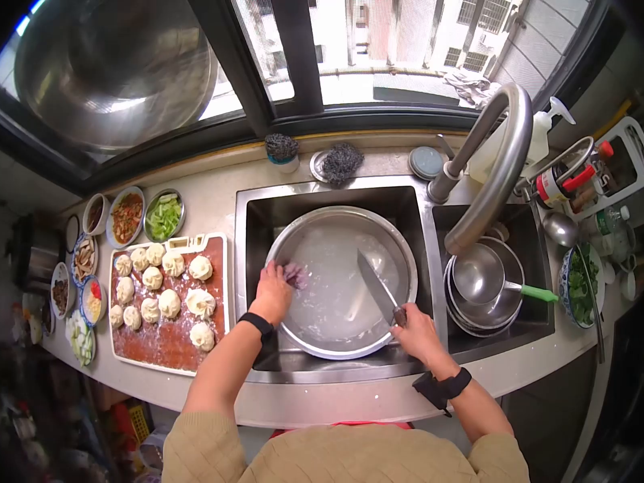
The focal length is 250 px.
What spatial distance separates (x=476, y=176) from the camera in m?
0.506

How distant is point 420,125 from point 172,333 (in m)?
0.690

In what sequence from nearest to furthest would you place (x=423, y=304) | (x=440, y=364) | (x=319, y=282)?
(x=440, y=364) → (x=423, y=304) → (x=319, y=282)

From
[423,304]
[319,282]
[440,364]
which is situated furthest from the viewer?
[319,282]

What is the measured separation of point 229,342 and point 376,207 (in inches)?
18.65

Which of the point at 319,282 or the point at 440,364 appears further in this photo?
the point at 319,282

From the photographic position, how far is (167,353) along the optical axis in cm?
42.2

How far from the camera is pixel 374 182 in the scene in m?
0.532

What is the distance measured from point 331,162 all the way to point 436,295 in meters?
0.334

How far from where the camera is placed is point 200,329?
40.5cm

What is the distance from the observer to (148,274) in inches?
17.36

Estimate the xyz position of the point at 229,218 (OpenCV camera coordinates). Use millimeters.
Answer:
(-200, -51, 511)

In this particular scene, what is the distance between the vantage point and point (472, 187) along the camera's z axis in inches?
20.51

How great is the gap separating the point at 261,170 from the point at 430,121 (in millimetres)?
385

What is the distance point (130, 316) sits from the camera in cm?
41.9

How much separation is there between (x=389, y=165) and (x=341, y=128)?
0.131 m

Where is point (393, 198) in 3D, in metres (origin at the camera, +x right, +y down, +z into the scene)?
(0.179, -0.108, 0.599)

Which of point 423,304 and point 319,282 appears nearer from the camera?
point 423,304

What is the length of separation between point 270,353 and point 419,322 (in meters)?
0.353

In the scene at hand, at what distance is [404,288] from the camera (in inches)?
21.17

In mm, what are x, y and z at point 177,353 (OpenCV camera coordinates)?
(-311, 236, 422)

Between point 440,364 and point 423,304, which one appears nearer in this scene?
point 440,364

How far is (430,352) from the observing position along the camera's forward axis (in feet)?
1.088
